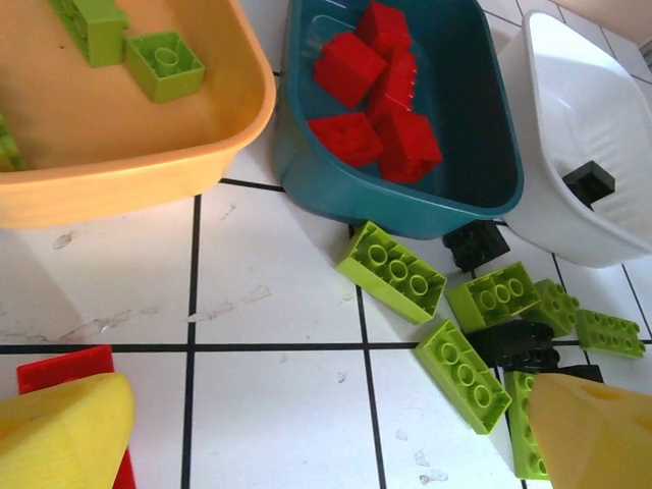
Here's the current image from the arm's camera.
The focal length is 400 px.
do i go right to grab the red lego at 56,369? no
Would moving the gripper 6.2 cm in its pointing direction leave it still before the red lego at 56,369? no
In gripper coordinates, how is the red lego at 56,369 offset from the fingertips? left: 10.6 cm, then down: 3.9 cm, then forward: 4.8 cm
